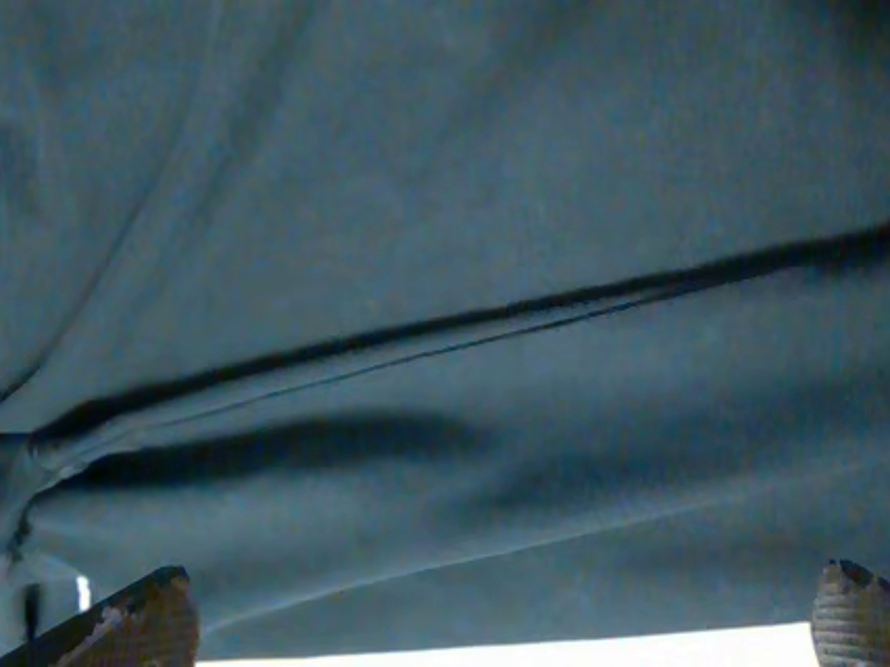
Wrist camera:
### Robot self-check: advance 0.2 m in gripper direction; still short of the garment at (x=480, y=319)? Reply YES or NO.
NO

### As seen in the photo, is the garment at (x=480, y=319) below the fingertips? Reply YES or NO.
NO

